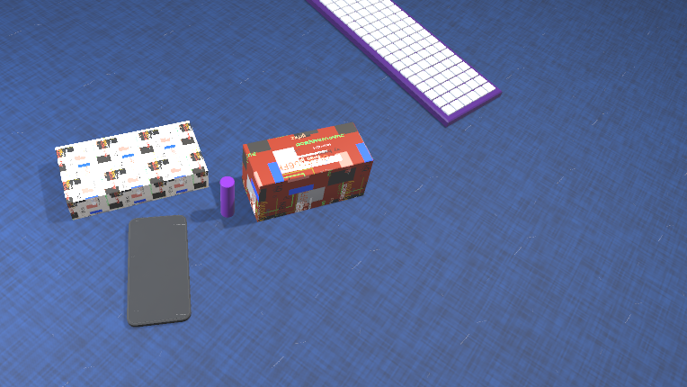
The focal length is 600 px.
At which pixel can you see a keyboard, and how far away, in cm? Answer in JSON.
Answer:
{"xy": [392, 39], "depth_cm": 100.7}

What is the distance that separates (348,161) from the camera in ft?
2.48

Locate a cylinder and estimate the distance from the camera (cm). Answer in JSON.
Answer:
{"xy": [227, 196], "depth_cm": 73.5}

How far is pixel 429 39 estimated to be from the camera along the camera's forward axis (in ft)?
3.35

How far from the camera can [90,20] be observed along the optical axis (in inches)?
37.50

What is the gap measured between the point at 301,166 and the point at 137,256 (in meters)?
0.22

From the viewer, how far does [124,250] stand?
0.72 metres

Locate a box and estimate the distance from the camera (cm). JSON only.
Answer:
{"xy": [305, 170], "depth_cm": 73.7}

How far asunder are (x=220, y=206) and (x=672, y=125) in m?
0.76

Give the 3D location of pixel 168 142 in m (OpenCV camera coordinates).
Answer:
(-0.227, -0.066, 0.784)

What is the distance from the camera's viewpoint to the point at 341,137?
77.8 cm

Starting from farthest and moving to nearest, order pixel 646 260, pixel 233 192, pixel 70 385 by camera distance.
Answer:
pixel 646 260
pixel 233 192
pixel 70 385

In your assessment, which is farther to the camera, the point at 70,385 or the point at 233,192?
the point at 233,192

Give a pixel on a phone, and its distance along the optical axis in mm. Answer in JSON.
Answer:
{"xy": [158, 271], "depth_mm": 705}

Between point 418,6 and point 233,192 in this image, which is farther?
point 418,6

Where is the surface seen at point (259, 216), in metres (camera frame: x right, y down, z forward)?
(-0.106, 0.029, 0.764)

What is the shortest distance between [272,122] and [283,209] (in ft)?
0.54

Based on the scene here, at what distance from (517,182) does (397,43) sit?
12.21 inches

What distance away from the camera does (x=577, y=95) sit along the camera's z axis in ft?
3.33

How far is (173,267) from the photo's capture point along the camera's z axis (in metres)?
0.71

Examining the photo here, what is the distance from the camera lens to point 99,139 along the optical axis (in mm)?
770
